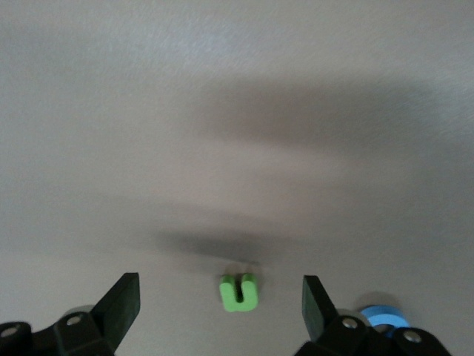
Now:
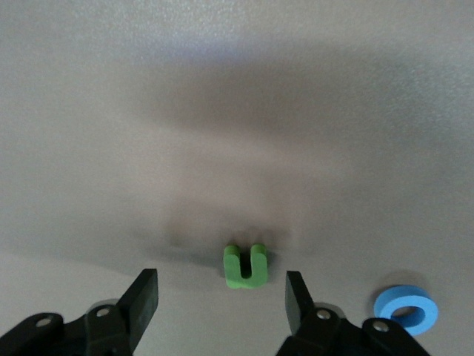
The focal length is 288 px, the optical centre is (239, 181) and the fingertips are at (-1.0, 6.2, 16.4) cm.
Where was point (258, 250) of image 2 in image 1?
[247, 278]
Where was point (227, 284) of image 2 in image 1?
[225, 308]
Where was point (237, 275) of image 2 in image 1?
[232, 299]
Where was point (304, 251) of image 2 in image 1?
[291, 267]
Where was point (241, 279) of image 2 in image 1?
[235, 303]
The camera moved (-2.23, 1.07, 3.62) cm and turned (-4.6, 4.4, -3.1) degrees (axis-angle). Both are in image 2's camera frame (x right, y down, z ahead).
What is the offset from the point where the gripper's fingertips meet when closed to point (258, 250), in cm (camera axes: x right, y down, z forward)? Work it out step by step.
Match in image 1: (247, 278)
Lens distortion: small
With the camera's turn undone = (247, 278) rotated by (4.6, -4.4, 3.1) degrees = (220, 253)
Parallax in x = 220 - 258 = -38 px
Pixels from centre = 220 - 239 = -19 px
Depth = (focal length * move right - pixels from centre * move ahead) / parallax = (288 * (-2.23) - (-19) * 3.62) / (-38) = (-642.24 - (-68.78)) / (-38) = -573.46 / (-38) = 15.1 cm
Right of the camera = (x - centre x) * depth / focal length = (258 - 239) * 15.1 / 288 = 1.0 cm
Down from the camera = (y - centre y) * depth / focal length = (250 - 181) * 15.1 / 288 = 3.6 cm
Offset = (right, down, depth) - fingertips = (1.0, 3.6, 15.1) - (-1.0, 6.2, 16.4) = (2.0, -2.6, -1.3) cm
If I closed now, would that point be between the fingertips? no
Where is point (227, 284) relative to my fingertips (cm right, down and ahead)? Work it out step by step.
Match in image 1: (225, 308)
Lens distortion: small
With the camera's turn undone = (225, 308) rotated by (4.6, -4.4, 3.1) degrees = (197, 281)
Parallax in x = 197 - 227 = -30 px
Pixels from centre = 197 - 239 = -42 px
Depth = (focal length * move right - pixels from centre * move ahead) / parallax = (288 * (-2.23) - (-42) * 3.62) / (-30) = (-642.24 - (-152.04)) / (-30) = -490.2 / (-30) = 16.3 cm
Right of the camera = (x - centre x) * depth / focal length = (227 - 239) * 16.3 / 288 = -0.7 cm
Down from the camera = (y - centre y) * depth / focal length = (284 - 181) * 16.3 / 288 = 5.8 cm
Offset = (right, down, depth) - fingertips = (-0.7, 5.8, 16.3) - (-1.0, 6.2, 16.4) = (0.3, -0.4, -0.1) cm
If I closed now, would that point be between the fingertips? yes
